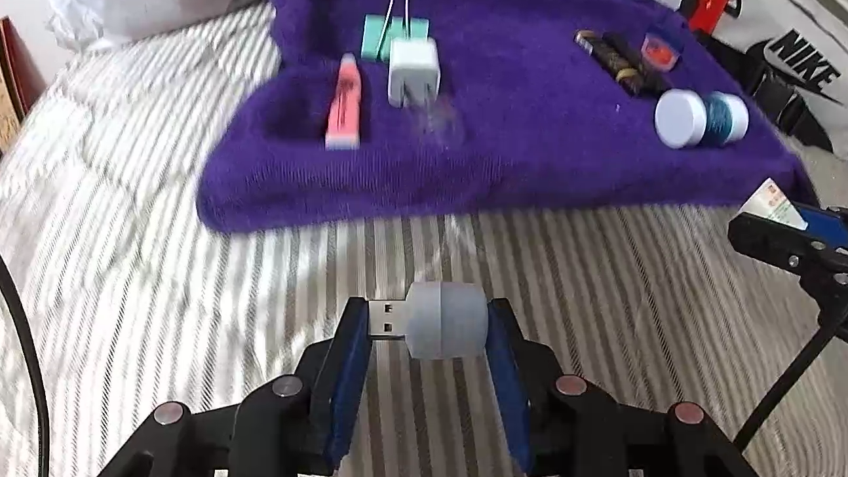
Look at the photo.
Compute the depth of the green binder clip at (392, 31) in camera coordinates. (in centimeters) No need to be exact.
24 centimeters
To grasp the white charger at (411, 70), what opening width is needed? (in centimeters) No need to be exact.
3 centimeters
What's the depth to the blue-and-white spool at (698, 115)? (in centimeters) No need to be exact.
20 centimeters
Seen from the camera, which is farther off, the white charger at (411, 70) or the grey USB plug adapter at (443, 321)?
the white charger
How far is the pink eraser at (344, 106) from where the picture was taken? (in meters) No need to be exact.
0.19 meters
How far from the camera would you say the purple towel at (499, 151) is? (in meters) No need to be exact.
0.16 meters
